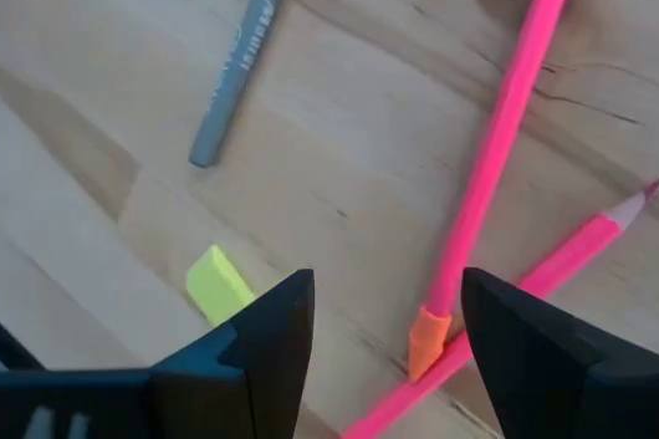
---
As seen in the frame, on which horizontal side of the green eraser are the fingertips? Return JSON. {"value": "right"}
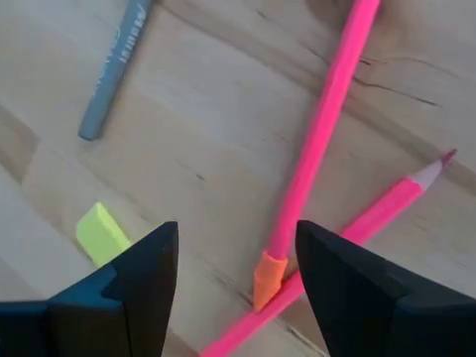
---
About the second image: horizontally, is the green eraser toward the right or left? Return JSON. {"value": "left"}
